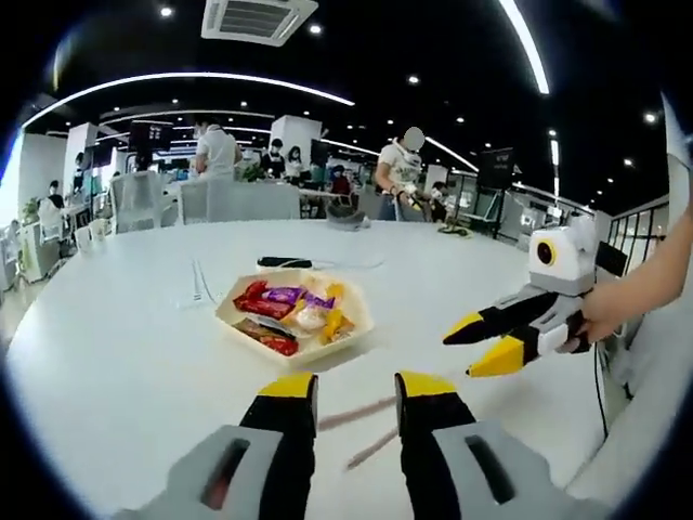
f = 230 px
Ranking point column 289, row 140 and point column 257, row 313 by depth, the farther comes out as point column 289, row 140.
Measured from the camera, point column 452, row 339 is 19.6 cm away.
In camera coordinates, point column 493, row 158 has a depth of 156.2 cm.
